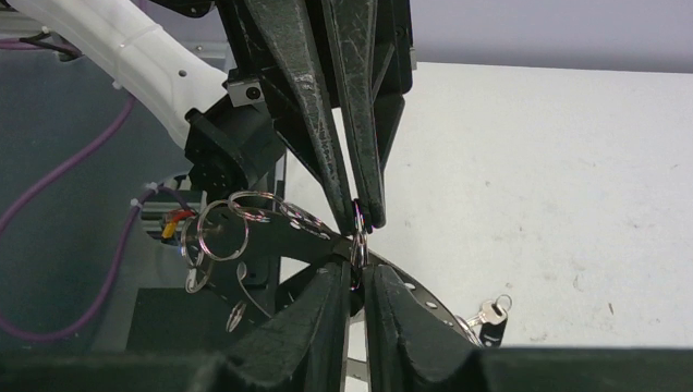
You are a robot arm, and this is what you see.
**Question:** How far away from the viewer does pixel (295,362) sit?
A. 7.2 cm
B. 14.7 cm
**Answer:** A.

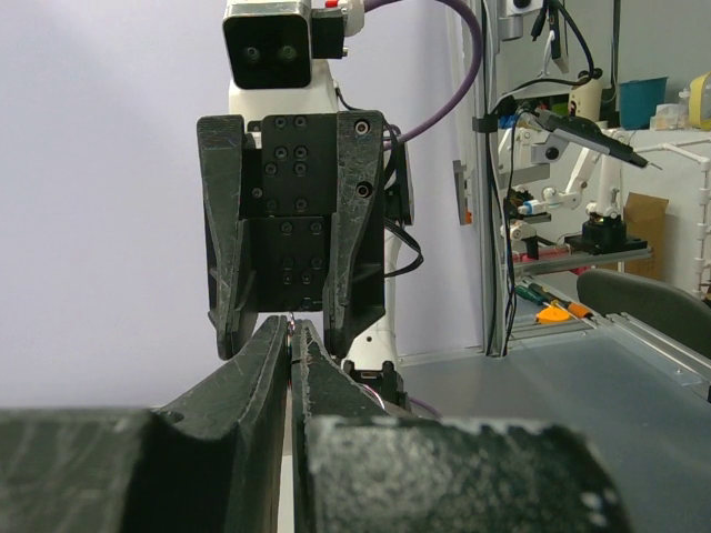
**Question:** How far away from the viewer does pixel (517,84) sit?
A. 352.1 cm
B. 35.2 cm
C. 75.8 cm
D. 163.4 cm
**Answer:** C.

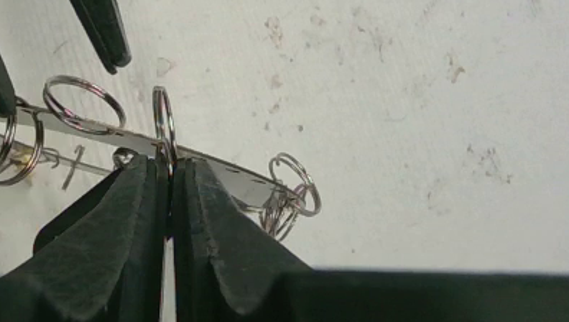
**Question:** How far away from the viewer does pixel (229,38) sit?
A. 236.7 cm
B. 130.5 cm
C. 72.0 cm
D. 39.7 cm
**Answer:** D.

